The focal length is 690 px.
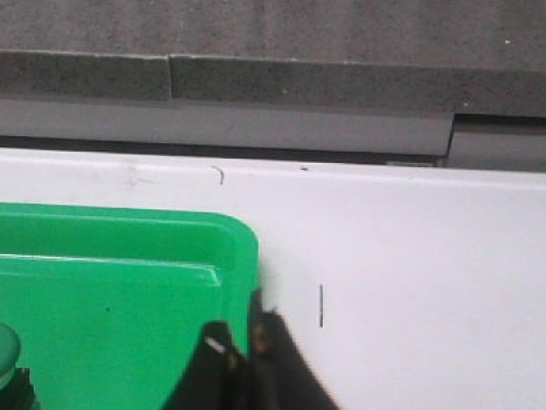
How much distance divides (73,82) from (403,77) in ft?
0.848

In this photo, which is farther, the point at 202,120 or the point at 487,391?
the point at 202,120

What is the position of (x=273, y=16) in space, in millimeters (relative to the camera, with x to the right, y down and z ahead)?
(0, -164, 596)

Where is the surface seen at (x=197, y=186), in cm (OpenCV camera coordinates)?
(-6.1, -1.5, 55.6)

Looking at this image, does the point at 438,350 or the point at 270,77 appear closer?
the point at 438,350

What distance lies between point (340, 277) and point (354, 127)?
0.152 m

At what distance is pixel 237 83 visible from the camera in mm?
538

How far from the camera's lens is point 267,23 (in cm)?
58.4

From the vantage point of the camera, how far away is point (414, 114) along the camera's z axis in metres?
0.560

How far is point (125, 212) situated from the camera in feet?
1.543

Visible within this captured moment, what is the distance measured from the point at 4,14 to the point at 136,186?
198mm

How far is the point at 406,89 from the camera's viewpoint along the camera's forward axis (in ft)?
1.750

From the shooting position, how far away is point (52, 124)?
583 millimetres

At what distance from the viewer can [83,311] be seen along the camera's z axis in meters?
0.434

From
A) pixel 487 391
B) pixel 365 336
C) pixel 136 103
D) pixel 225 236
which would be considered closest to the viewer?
pixel 487 391

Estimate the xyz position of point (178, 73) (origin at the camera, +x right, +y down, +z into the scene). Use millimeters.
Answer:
(-74, -103, 535)

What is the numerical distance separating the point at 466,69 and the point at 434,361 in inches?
8.80

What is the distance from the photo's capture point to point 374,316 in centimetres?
44.4

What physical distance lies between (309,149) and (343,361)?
22.7 cm

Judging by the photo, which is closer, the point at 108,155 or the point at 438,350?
the point at 438,350

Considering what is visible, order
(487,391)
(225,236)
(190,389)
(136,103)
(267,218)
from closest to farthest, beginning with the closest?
(190,389), (487,391), (225,236), (267,218), (136,103)

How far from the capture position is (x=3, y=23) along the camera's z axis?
57.4 centimetres

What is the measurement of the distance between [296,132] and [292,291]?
16.8 cm
